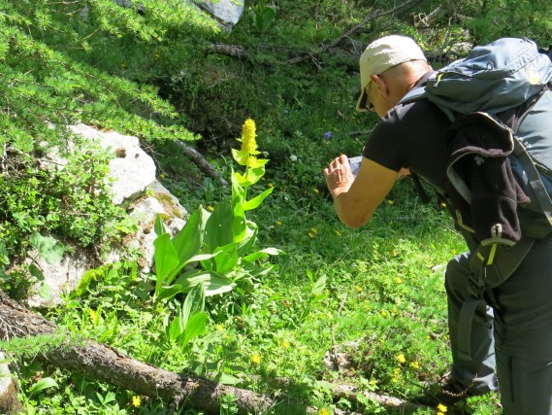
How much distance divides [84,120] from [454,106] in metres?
1.53

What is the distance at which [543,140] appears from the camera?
2.48m

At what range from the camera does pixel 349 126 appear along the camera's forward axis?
22.4 ft

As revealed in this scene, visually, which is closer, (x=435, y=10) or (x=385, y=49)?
(x=385, y=49)

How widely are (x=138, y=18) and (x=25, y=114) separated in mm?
581

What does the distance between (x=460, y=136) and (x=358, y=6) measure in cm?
800

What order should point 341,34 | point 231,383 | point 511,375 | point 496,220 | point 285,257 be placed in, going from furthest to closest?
point 341,34 → point 285,257 → point 231,383 → point 511,375 → point 496,220

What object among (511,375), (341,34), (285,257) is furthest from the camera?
(341,34)

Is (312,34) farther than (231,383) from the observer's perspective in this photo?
Yes

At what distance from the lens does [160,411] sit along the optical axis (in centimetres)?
318

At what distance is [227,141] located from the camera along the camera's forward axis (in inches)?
238

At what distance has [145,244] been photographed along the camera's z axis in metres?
4.18

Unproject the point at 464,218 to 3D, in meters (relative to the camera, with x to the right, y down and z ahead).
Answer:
(0.73, 0.04, 2.58)

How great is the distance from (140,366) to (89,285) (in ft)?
2.56

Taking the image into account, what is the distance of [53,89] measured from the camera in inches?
105

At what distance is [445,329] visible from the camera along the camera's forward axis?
413 centimetres

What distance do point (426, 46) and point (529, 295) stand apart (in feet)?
20.2

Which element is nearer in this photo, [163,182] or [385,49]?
[385,49]

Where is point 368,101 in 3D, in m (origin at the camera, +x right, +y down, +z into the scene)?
(0.42, -0.47, 3.05)

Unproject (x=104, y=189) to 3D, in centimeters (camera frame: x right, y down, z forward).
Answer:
(-104, -11, 402)

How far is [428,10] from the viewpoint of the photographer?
8860 mm

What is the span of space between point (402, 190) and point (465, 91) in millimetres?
3815

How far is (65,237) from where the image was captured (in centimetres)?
381
